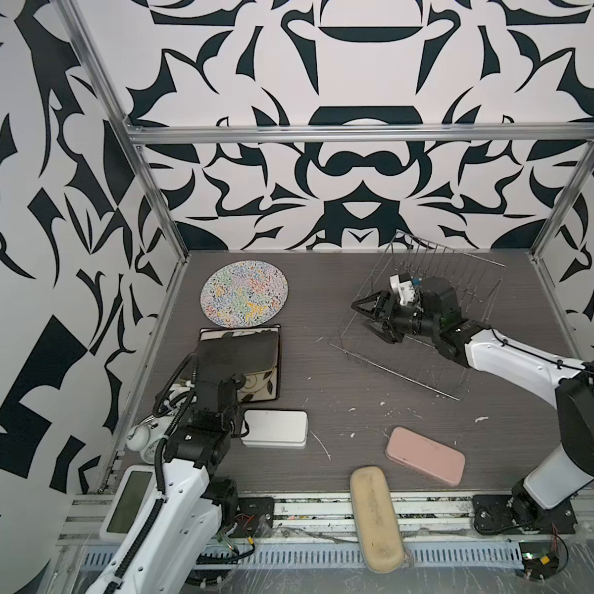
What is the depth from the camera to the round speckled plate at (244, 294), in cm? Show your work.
Edge pixels: (199, 294), (288, 294)
Physical size ≈ 26.3 cm
Apparent size = 288 − 199 = 89 px
Focal length ≈ 370 px
Distance = focal length × physical size / apparent size = 370 × 26.3 / 89 = 109.3 cm
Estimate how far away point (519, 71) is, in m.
0.865
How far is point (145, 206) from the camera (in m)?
1.081
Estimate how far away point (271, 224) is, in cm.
120.9
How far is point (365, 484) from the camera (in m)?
0.756
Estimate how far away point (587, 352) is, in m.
1.052
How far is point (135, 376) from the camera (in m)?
1.008
